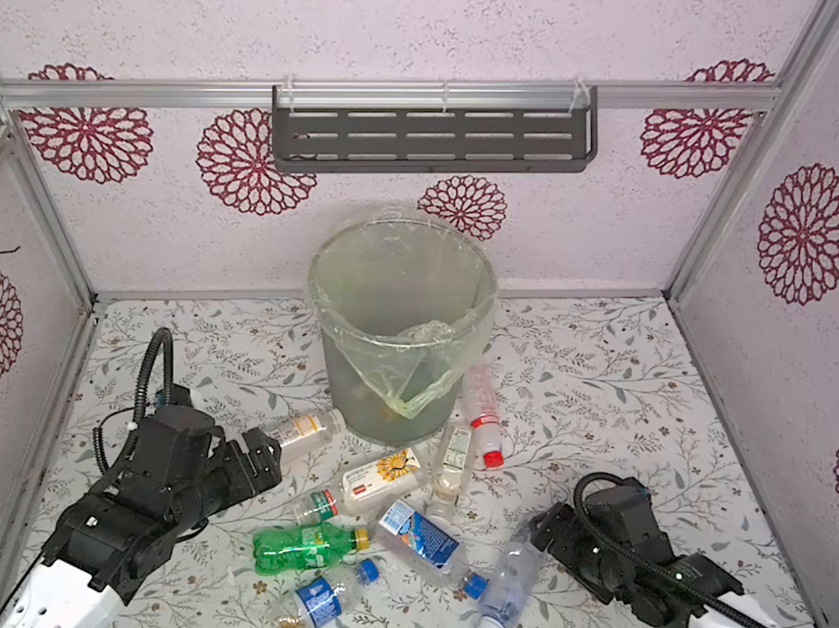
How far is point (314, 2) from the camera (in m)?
0.860
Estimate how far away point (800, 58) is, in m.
0.897
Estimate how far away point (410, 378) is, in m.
0.825
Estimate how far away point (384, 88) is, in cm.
93.5
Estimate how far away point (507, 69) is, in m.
0.940
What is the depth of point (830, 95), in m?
0.885
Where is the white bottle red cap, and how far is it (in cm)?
(480, 393), 102.0 cm
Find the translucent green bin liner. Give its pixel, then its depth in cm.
(424, 290), 97.0 cm
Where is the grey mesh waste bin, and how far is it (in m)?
(403, 319), 0.809 m
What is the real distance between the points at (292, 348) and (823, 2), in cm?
93.7
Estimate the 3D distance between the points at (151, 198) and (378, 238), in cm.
43.2
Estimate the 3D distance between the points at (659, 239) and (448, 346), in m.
0.645
